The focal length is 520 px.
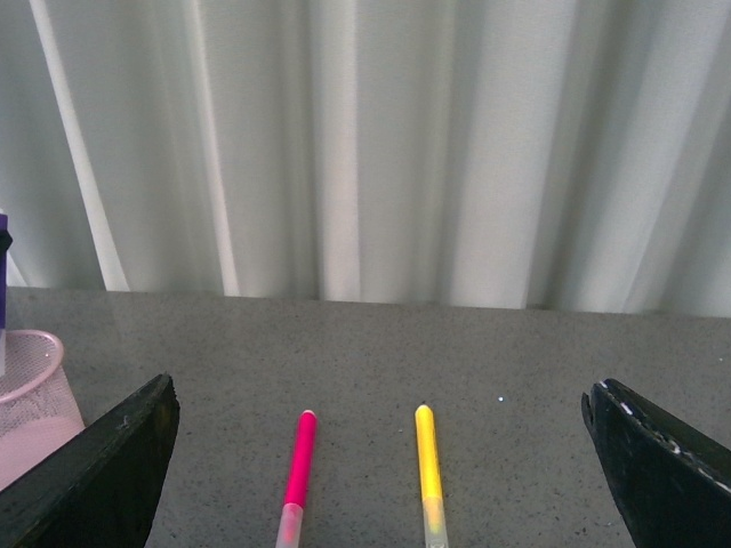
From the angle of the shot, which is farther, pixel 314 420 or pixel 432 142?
pixel 432 142

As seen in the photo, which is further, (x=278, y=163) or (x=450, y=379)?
(x=278, y=163)

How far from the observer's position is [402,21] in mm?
487

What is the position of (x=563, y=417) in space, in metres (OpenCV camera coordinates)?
(0.170, 0.147, 0.455)

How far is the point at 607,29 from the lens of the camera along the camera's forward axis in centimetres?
50.2

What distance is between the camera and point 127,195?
0.602 m

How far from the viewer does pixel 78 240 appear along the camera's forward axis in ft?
2.250

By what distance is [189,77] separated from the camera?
1.754 ft

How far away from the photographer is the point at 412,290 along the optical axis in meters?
0.674

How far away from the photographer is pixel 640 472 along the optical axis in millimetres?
85

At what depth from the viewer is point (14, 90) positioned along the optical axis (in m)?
0.568

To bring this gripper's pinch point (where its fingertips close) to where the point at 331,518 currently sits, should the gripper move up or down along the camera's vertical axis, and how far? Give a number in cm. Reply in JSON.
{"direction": "down", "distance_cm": 18.0}

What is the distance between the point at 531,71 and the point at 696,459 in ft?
1.665

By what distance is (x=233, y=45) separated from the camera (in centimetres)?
49.9

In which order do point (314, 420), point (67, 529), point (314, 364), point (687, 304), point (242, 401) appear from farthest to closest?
point (687, 304) → point (314, 364) → point (242, 401) → point (314, 420) → point (67, 529)

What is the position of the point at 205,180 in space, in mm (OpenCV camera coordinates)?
(-188, -130, 594)

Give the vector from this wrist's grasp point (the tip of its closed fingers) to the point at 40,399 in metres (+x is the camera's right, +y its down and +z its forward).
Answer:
(-0.226, 0.080, 0.240)

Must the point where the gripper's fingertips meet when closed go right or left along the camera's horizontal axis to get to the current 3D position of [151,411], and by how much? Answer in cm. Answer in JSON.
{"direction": "left", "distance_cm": 3.6}

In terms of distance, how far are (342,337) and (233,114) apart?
1.001 feet

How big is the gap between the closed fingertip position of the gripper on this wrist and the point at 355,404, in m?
0.383

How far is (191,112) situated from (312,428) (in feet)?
1.357

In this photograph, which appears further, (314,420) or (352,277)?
(352,277)

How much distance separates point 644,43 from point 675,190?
0.580 feet

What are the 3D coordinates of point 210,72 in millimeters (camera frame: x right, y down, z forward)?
(-154, -238, 503)

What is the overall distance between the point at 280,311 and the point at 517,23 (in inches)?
16.92

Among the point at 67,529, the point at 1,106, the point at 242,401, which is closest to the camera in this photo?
the point at 67,529

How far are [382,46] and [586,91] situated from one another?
21.7cm
